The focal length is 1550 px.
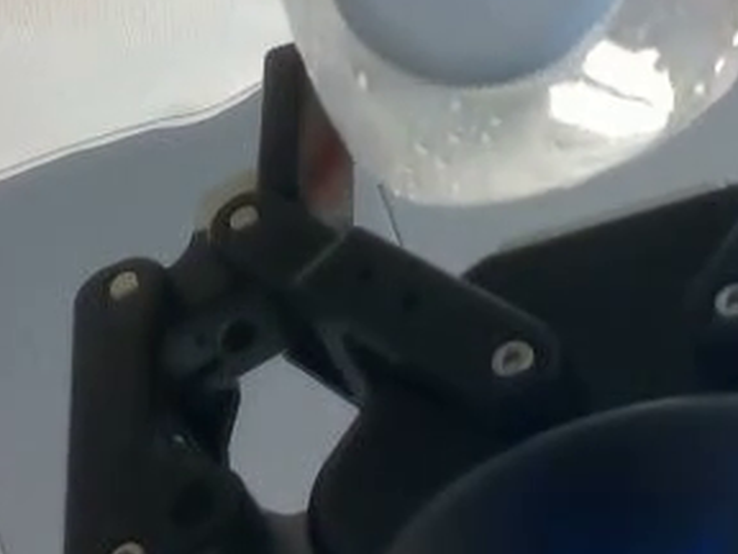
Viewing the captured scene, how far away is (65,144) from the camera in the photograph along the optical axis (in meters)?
0.648

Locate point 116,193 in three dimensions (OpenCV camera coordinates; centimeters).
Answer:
(-21.3, -7.0, 131.4)

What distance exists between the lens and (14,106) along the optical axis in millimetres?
449

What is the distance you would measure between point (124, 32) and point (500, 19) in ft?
0.769

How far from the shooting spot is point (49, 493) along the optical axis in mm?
1327

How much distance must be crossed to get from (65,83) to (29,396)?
0.914 m

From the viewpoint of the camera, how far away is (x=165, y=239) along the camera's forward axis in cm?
132.1

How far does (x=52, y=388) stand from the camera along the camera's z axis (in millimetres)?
1320

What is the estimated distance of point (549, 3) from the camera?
0.159m

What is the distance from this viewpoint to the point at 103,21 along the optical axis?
1.150 ft

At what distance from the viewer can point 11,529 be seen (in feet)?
4.343

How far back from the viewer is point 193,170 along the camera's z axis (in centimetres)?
132.0

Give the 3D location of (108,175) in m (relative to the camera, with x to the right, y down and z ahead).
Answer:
(-0.219, -0.085, 1.311)

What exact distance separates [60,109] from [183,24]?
0.112 metres

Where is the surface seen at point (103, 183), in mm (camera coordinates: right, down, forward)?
(-223, -79, 1312)
